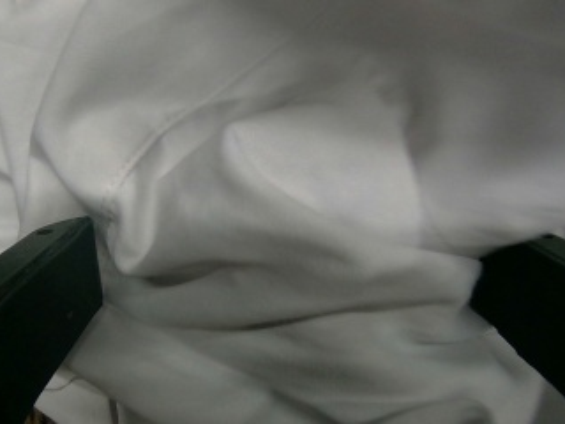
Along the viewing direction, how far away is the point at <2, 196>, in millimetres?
111 millimetres.
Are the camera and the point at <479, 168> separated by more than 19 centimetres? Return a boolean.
False
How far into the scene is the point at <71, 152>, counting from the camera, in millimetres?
91 millimetres.
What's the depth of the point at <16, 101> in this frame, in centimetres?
10.4 centimetres.
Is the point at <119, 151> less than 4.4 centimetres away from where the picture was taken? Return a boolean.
False
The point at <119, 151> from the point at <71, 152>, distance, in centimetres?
1.2 centimetres.
